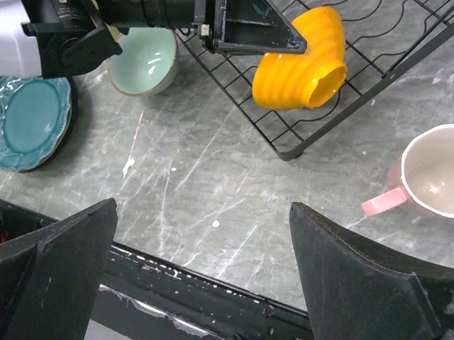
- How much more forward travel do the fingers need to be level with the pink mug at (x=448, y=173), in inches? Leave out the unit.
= 5.2
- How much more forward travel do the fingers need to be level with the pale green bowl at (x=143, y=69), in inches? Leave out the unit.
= 14.0
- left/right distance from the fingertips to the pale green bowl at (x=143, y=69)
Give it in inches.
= 4.2 to the left
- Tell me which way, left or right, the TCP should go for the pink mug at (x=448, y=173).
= right
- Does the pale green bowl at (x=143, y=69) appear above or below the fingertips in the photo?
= above
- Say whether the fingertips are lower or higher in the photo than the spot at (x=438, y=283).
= higher
